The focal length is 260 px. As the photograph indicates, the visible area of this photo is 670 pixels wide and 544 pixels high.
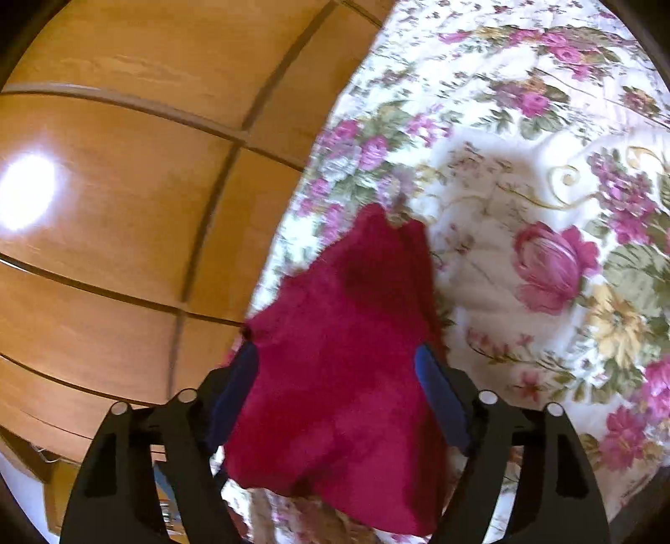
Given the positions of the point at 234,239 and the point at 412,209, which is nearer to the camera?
the point at 412,209

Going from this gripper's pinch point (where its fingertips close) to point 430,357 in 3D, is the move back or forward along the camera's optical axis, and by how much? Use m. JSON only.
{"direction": "back", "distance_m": 0.026}

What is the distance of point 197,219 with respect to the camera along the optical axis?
434mm

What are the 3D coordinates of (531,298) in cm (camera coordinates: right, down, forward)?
(12.2, 1.1, 12.6)

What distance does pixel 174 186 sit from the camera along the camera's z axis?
38.2 centimetres

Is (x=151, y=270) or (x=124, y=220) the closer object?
(x=124, y=220)

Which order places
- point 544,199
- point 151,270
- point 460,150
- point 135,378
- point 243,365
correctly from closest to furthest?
point 243,365
point 544,199
point 460,150
point 151,270
point 135,378

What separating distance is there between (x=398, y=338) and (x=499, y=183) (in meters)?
0.144

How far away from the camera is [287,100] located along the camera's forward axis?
1.266 feet

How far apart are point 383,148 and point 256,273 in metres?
0.380

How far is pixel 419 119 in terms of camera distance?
243 millimetres

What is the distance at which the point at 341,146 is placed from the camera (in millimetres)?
350

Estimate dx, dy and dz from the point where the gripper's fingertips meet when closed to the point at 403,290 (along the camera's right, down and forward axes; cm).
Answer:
(5.2, -3.0, 6.5)

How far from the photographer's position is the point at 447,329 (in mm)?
171

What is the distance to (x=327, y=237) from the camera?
0.331m

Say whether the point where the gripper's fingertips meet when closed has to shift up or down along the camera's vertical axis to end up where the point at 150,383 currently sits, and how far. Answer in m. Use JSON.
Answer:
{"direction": "down", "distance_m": 0.259}

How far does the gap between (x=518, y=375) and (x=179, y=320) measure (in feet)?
2.033

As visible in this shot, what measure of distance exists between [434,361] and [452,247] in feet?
0.381

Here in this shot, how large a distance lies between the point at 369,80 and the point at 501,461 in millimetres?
480

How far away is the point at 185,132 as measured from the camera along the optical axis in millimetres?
341

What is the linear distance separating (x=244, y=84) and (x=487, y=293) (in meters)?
0.482

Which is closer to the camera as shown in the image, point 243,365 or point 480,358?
point 243,365

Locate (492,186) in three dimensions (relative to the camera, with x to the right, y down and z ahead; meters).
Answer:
(0.122, -0.074, 0.163)

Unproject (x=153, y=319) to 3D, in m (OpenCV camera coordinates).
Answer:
(-0.421, 0.089, 0.488)

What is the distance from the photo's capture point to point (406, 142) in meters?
0.255

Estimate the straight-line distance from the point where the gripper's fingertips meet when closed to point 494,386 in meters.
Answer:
0.103

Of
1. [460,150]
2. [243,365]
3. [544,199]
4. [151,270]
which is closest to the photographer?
[243,365]
